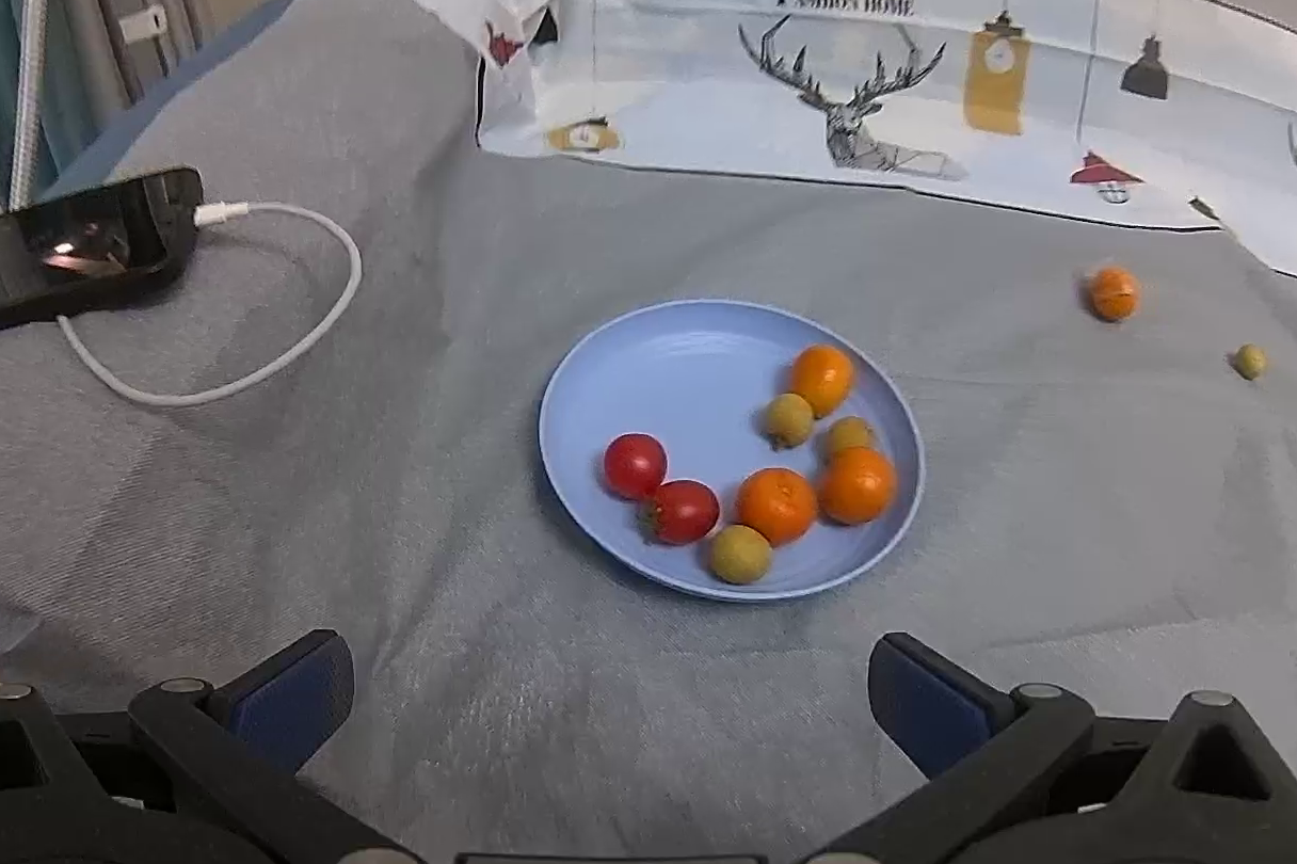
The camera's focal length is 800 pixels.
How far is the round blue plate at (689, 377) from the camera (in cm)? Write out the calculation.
Physical size ~ 19.6 cm
Edges: (541, 412), (922, 488)
Apparent size = sqrt((922 - 541)**2 + (488 - 412)**2) = 389 px
Depth = focal length * physical size / apparent size = 800 * 19.6 / 389 = 40.3 cm
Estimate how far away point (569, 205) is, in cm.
55.6
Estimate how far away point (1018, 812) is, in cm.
6.9
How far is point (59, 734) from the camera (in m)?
0.071
